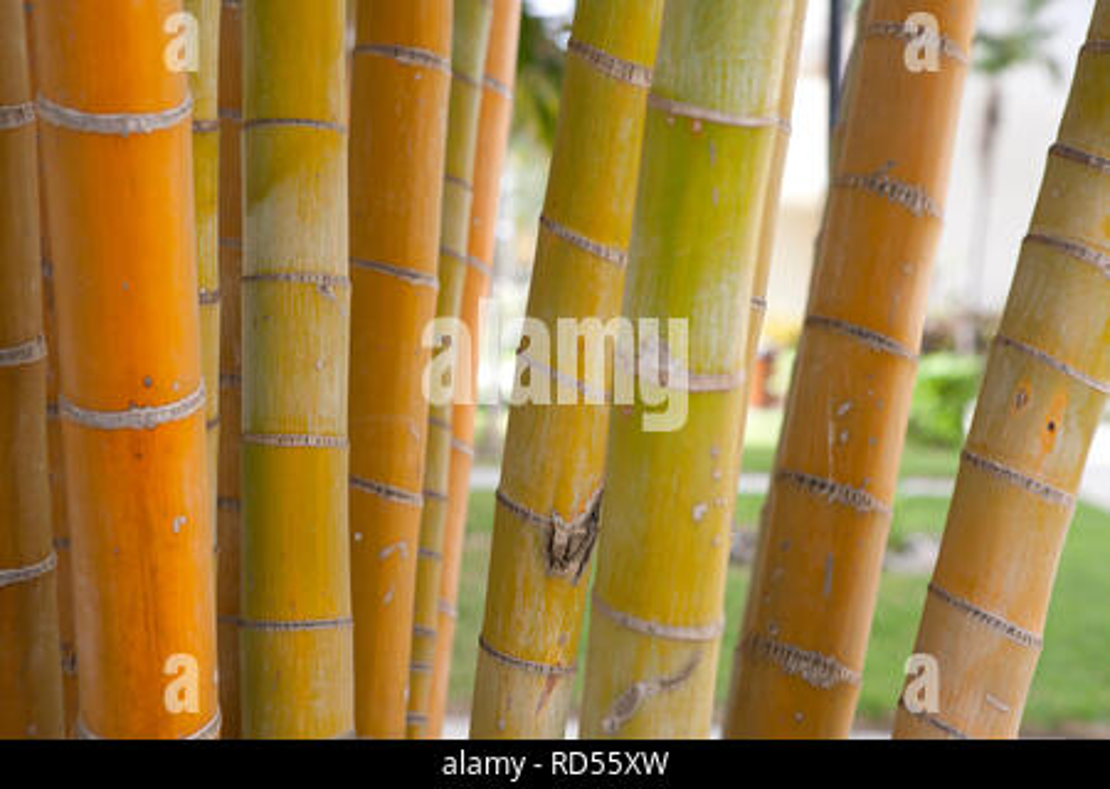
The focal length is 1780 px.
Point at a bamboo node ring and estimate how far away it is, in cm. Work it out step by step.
Location: (112, 119)
Edge pixels: (40, 114), (191, 114)
Apparent span = 191 - 40 = 151 px
Actual span ≈ 7.0 cm
Depth = focal length * actual span / apparent span = 1780 * 7.0 / 151 = 82.5 cm
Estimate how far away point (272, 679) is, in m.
1.047
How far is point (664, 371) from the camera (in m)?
0.851
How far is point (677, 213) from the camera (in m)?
0.837
